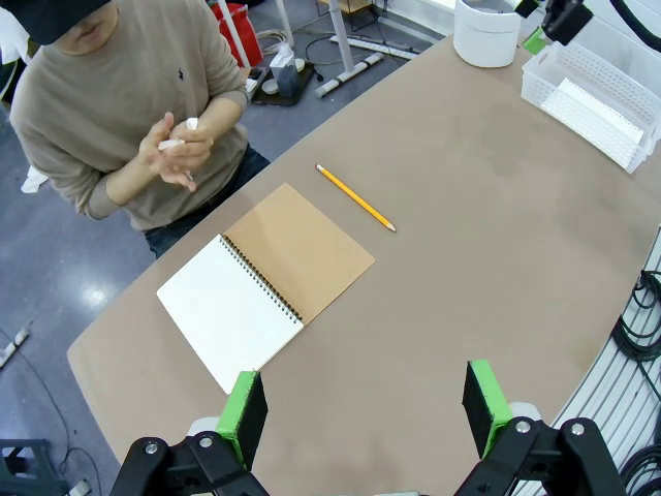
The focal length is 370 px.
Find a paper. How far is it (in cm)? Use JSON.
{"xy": [294, 245], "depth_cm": 56.0}
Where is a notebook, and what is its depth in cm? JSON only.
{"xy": [266, 276], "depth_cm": 54.5}
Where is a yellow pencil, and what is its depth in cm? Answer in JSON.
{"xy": [336, 181], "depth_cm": 59.4}
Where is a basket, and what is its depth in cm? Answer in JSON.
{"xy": [604, 95], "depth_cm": 59.8}
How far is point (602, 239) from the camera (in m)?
0.48
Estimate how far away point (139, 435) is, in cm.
46.2
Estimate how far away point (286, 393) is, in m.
0.47
